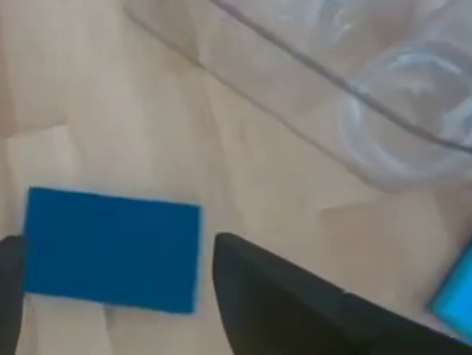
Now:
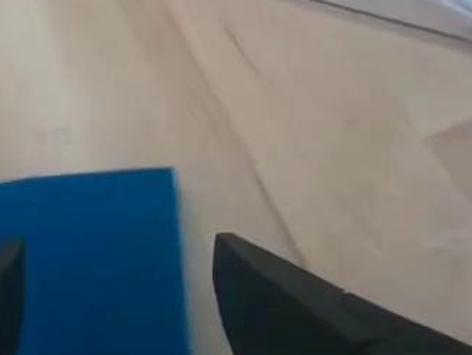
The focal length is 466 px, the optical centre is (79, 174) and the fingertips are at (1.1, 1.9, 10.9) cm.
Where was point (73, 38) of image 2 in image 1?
[152, 110]
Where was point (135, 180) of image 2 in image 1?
[181, 210]
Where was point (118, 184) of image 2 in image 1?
[172, 212]
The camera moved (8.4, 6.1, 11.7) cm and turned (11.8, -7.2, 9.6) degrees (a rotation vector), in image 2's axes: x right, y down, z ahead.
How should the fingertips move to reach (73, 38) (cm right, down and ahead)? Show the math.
Same point in image 1: (152, 110)
Lens distortion: small
Without the rotation = (152, 110) rotated by (-11.8, 7.2, -9.6) degrees = (208, 189)
Shift in y = 189 - 38 = 151 px
Pixels from centre = 189 - 174 = 15 px
Depth = (focal length * move down - pixels from centre * move ahead) / shift = (466 * 6.1 - 15 * 11.7) / 151 = (2842.6 - 175.5) / 151 = 2667.1 / 151 = 17.7 cm
Right of the camera = (x - centre x) * depth / focal length = (73 - 79) * 17.7 / 466 = -0.2 cm
Down from the camera = (y - centre y) * depth / focal length = (38 - 174) * 17.7 / 466 = -5.2 cm
Offset = (right, down, depth) - fingertips = (-0.2, -5.2, 17.7) - (1.1, 1.9, 10.9) = (-1.3, -7.1, 6.8) cm
Between the fingers? no
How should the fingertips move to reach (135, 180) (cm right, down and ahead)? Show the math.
Same point in image 1: (181, 210)
Lens distortion: small
Without the rotation = (181, 210) rotated by (-11.8, 7.2, -9.6) degrees = (263, 288)
Shift in x = 263 - 135 = 128 px
Pixels from centre = 263 - 79 = 184 px
Depth = (focal length * move right - pixels from centre * move ahead) / shift = (466 * 8.4 - 184 * 11.7) / 128 = (3914.4 - 2152.8) / 128 = 1761.6 / 128 = 13.8 cm
Right of the camera = (x - centre x) * depth / focal length = (135 - 79) * 13.8 / 466 = 1.7 cm
Down from the camera = (y - centre y) * depth / focal length = (180 - 174) * 13.8 / 466 = 0.2 cm
Offset = (right, down, depth) - fingertips = (1.7, 0.2, 13.8) - (1.1, 1.9, 10.9) = (0.6, -1.7, 2.9) cm
Between the fingers? no
